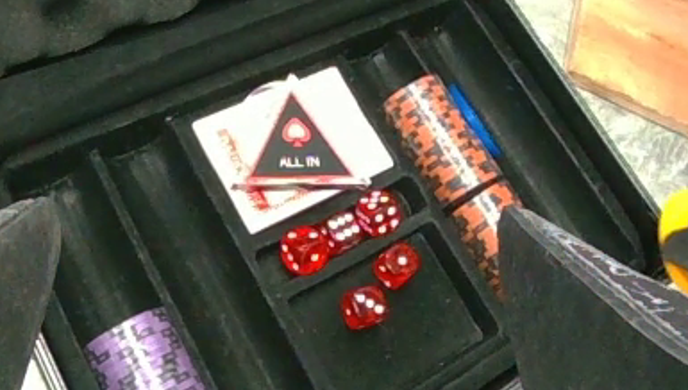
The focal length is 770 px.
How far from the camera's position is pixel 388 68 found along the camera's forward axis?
0.46 metres

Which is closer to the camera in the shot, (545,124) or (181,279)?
(181,279)

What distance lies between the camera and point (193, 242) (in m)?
0.39

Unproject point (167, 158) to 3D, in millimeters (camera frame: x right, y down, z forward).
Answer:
(-91, -19, 392)

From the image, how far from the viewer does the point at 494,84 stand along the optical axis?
46.9cm

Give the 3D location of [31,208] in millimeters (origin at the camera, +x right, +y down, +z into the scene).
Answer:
(-56, 2, 135)

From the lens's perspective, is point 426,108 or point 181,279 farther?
point 426,108

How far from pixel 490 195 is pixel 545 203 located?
0.215ft

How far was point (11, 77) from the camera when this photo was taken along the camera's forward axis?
334mm

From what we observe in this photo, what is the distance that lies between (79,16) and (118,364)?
0.517 feet

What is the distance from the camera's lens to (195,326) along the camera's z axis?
0.37 m

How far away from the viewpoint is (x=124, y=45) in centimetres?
35.6

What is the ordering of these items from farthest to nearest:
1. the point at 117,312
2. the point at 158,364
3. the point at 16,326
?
1. the point at 117,312
2. the point at 158,364
3. the point at 16,326

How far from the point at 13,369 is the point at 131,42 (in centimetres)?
26.3

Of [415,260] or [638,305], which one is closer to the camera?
[638,305]

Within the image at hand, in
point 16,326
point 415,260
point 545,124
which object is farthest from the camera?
point 545,124

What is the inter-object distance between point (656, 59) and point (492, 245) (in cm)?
22.1

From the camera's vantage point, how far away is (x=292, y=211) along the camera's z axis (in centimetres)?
39.4

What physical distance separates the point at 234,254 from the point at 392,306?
0.09 metres

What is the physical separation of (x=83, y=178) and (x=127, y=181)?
2.2cm

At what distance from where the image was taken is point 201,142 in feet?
1.28

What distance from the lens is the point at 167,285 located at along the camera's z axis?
36.7 centimetres

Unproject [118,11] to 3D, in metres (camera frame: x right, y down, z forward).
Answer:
(-0.107, -0.087, 0.356)
